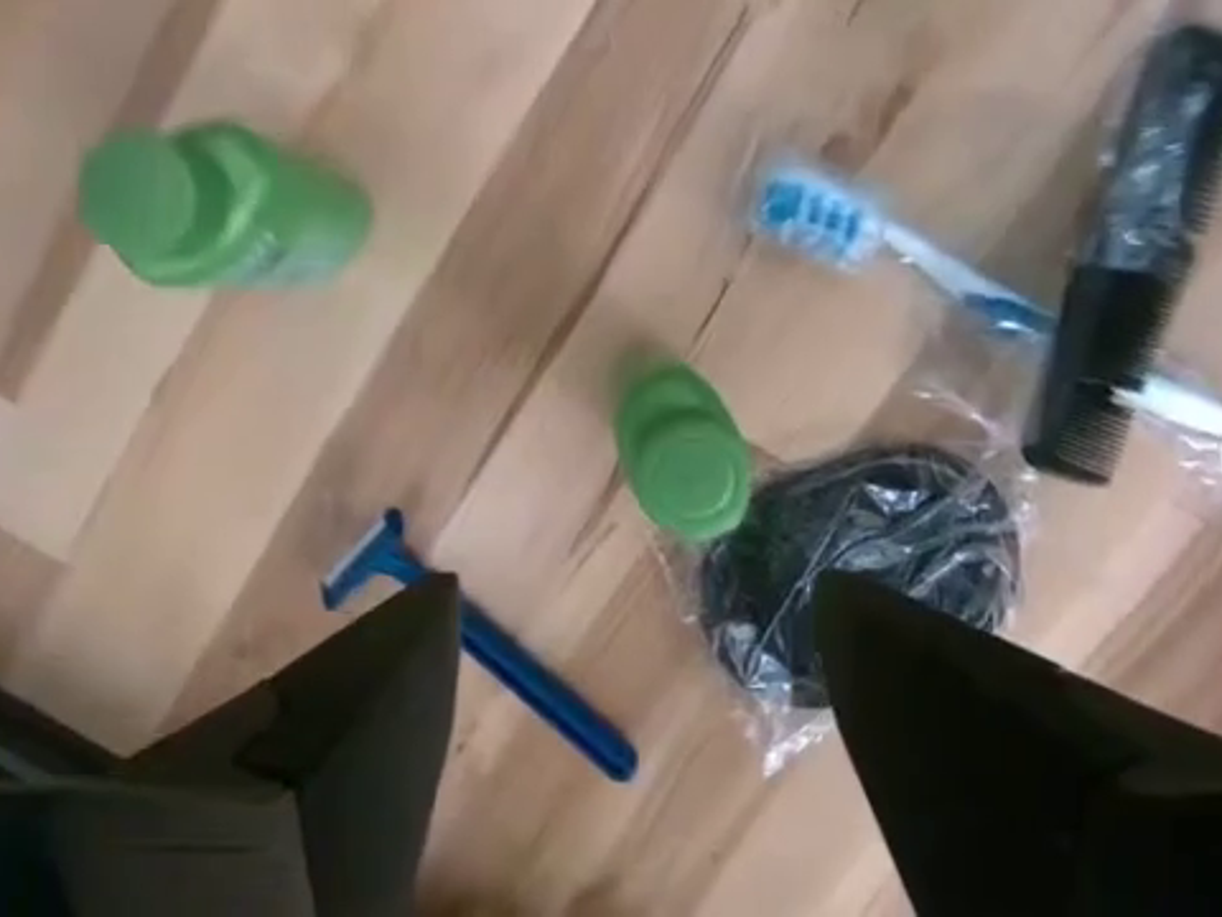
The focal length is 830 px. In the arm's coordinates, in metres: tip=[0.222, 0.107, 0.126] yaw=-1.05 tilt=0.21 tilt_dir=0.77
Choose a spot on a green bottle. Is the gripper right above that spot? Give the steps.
Green bottle: pixel (683, 452)
Spot straight below the gripper: (643, 521)
Error right in the picture ≈ 0.007 m
Error up in the picture ≈ 0.012 m
Picture right, in the arm's axes = (cos(yaw), sin(yaw)) = (cos(-1.05), sin(-1.05)) = (0.498, -0.867)
Picture up, in the arm's axes = (-sin(yaw), cos(yaw)) = (0.867, 0.498)
Move = error right × picture right + error up × picture up = 0.007 × (0.498, -0.867) + 0.012 × (0.867, 0.498) = (0.014, 0.000) m
New position = tip + move = (0.222, 0.107) + (0.014, 0.000) = (0.236, 0.107) m
Length of the move = √(0.014² + 0.000²) = 0.014 m
Lined up (within 0.02 m)? 0.014 < 0.02, so yes
